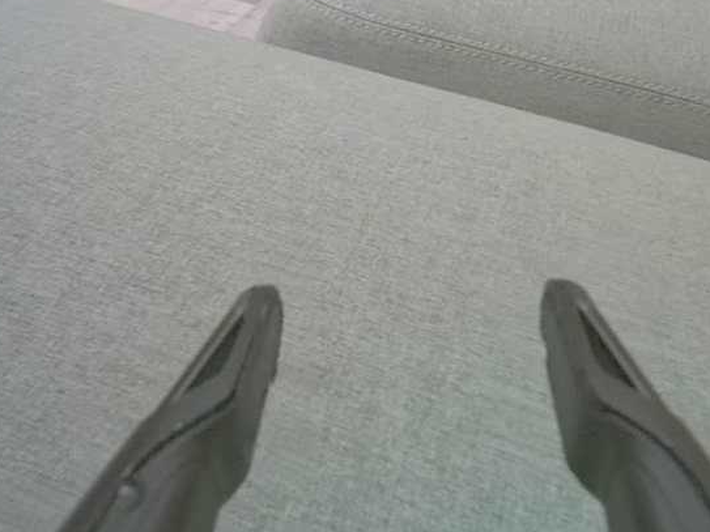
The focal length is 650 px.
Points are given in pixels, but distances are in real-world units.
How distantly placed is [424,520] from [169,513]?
0.292 ft

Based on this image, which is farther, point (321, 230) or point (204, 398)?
point (321, 230)

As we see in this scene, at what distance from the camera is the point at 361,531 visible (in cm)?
14.6

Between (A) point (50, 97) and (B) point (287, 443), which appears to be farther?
(A) point (50, 97)

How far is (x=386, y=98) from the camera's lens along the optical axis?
0.296 metres

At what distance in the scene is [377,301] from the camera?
193 millimetres

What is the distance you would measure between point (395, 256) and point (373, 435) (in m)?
0.065

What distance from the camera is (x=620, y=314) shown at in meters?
0.199

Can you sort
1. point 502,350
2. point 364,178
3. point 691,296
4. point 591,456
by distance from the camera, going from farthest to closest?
point 364,178 > point 691,296 > point 502,350 > point 591,456

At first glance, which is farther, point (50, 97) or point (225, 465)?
point (50, 97)

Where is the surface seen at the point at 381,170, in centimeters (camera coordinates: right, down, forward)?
(1.0, -3.6, 24.3)

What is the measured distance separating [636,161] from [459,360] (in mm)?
161

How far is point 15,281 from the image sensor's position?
0.187 metres

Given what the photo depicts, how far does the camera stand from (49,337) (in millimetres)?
175

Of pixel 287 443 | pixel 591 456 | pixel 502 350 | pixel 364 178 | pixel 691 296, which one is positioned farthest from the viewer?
pixel 364 178

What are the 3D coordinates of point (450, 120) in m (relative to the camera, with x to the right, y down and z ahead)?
(0.044, -0.066, 0.289)

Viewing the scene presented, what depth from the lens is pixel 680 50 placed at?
416 millimetres

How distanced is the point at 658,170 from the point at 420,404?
179mm

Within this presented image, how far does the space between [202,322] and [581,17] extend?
0.371 m

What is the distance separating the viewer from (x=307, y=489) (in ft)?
0.497

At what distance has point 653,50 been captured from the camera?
0.417 meters

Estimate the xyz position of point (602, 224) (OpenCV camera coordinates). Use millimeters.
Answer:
(93, -16, 235)

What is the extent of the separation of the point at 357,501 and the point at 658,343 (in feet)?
0.349
